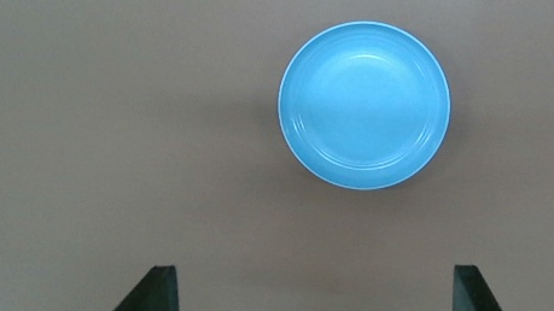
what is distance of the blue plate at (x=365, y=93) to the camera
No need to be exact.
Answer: Around 56 cm.
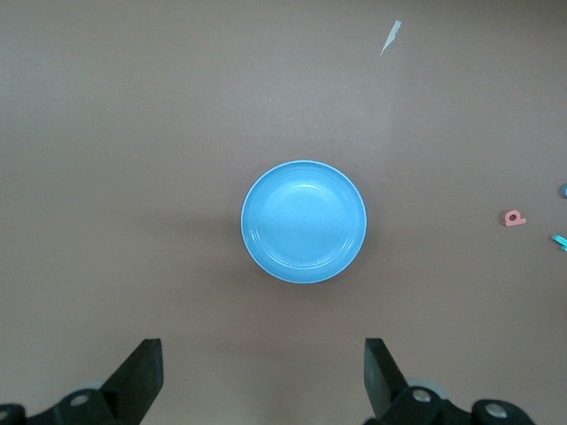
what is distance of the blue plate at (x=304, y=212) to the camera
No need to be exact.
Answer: Around 56 cm.
